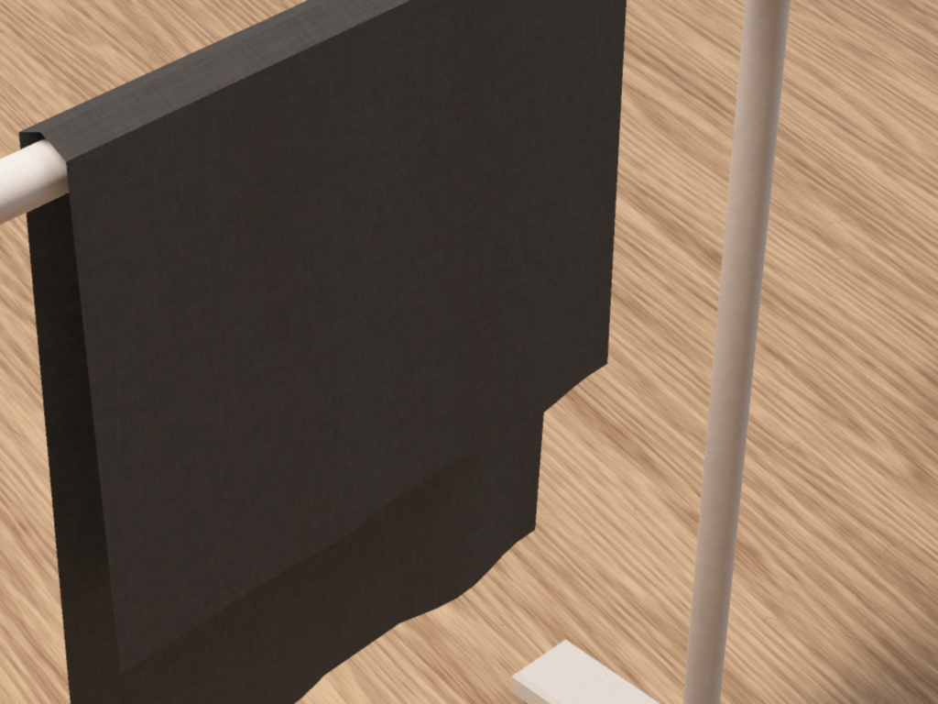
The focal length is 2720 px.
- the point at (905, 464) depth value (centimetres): 115.9
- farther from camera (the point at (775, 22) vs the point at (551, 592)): point at (551, 592)
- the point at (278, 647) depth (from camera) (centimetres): 79.2
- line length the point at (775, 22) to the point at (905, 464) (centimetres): 39.4
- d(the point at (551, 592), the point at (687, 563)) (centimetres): 5.9
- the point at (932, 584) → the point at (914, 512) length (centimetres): 4.5
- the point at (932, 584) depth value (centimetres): 109.7
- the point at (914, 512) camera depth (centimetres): 113.3
